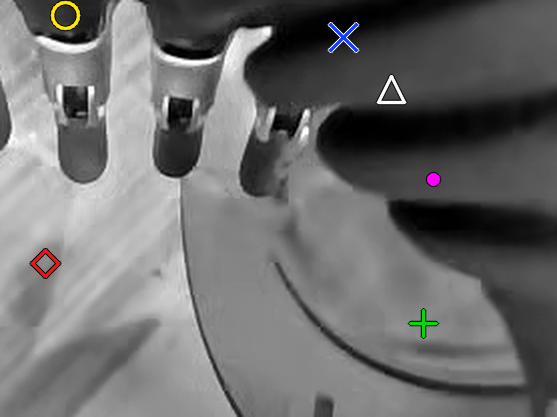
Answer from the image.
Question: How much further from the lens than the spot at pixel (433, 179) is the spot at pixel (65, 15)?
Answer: 7.5 cm

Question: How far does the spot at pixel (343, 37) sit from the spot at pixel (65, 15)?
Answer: 10.5 cm

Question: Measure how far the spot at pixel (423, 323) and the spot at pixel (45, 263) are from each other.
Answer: 48.3 cm

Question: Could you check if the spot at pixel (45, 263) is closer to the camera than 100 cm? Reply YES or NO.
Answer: YES

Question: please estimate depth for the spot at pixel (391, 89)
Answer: 6.8 cm

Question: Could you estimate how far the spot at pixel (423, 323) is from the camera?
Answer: 21.3 cm

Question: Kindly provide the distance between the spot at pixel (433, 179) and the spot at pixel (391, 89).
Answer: 1.2 cm

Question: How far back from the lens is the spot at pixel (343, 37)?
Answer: 6.7 cm

